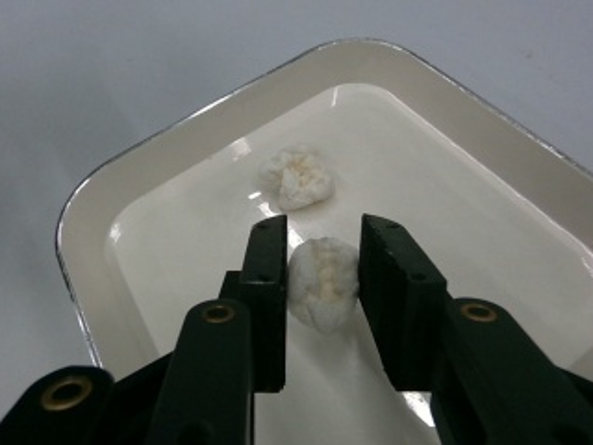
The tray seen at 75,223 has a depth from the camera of 0.141 meters.
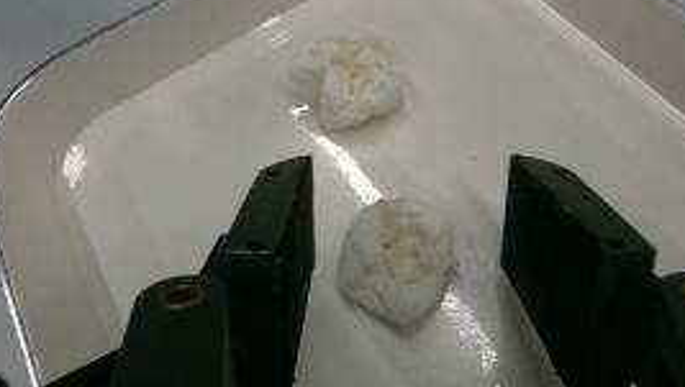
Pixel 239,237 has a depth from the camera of 0.074 meters.
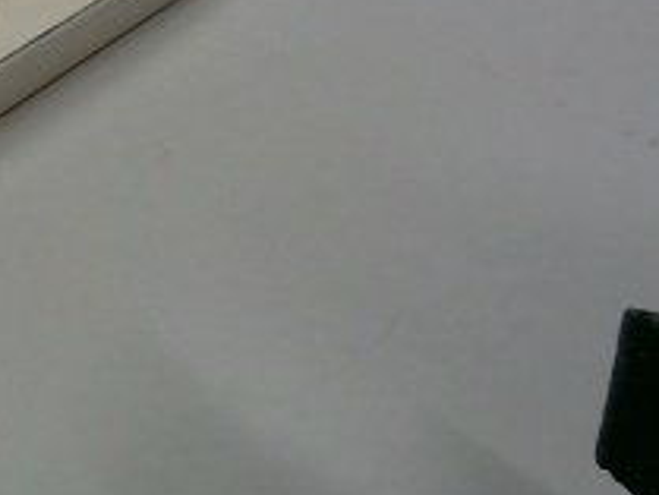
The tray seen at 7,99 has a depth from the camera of 0.187 meters.
